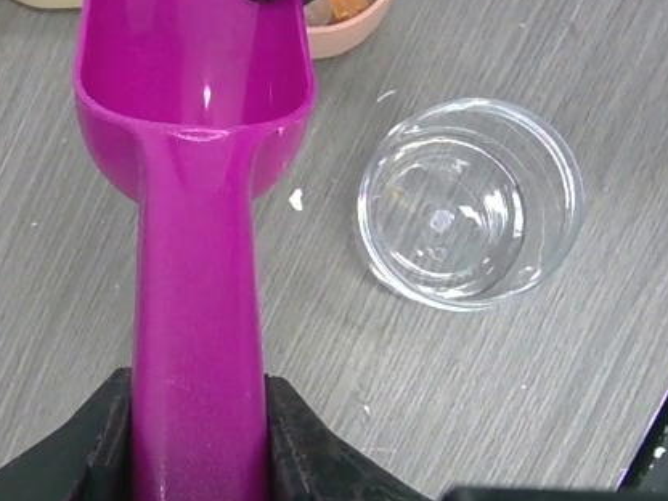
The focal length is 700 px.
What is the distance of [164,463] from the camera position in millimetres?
100

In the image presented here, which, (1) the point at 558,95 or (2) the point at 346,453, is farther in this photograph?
(1) the point at 558,95

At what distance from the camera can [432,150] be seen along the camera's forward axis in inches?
13.66

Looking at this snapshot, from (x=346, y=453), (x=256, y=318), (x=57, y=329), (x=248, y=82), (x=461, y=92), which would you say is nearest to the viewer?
(x=346, y=453)

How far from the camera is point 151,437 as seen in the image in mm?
103

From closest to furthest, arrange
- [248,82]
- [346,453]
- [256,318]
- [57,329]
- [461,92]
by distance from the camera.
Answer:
[346,453] < [256,318] < [248,82] < [57,329] < [461,92]

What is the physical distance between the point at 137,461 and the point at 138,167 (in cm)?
6.4

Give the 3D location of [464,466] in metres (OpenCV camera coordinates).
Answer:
(0.060, 0.101, 0.333)

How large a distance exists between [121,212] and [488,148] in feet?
0.58

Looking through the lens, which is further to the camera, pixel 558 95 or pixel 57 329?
pixel 558 95

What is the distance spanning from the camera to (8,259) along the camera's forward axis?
32.8 cm

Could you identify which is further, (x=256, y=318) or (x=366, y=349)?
(x=366, y=349)

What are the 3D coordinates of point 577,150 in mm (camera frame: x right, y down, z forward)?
(111, -46, 352)

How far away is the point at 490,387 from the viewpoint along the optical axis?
1.107 feet

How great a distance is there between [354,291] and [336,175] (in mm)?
56

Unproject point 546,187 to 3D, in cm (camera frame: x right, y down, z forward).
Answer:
(9.7, -2.9, 34.8)

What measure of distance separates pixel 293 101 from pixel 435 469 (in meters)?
0.21

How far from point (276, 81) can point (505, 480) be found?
229 millimetres

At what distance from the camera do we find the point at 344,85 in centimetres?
34.7

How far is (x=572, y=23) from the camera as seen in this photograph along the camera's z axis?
357 mm

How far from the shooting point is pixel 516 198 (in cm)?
34.7

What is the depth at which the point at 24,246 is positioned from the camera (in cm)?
32.9

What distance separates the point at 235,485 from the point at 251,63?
134mm
